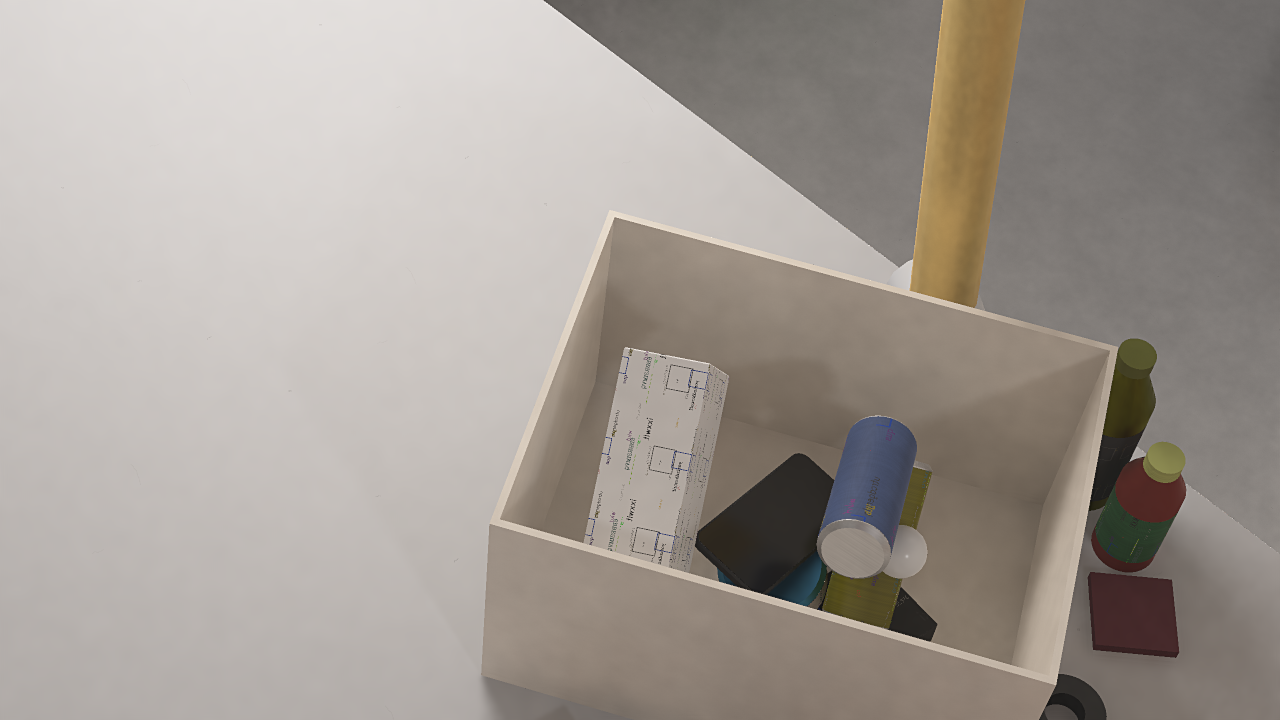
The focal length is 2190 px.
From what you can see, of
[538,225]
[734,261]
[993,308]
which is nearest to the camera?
[734,261]

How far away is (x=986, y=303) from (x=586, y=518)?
45.00 inches

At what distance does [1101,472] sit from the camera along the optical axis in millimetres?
1779

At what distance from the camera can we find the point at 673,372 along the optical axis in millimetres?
1578

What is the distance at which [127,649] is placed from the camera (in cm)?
167.6

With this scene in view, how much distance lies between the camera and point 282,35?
6.792ft

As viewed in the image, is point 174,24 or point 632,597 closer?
point 632,597

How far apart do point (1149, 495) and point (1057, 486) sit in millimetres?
75

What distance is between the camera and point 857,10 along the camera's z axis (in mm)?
3088

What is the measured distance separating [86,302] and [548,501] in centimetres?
44.2

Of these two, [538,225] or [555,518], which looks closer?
[555,518]

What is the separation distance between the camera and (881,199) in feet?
9.46

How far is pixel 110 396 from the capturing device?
181.2 cm

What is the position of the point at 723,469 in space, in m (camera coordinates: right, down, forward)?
(0.069, 0.091, 1.817)

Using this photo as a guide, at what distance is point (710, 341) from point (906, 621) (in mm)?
273

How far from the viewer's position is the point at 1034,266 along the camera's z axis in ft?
9.30

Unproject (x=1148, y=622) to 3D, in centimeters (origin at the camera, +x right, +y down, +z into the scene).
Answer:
(40.8, 21.0, 175.7)
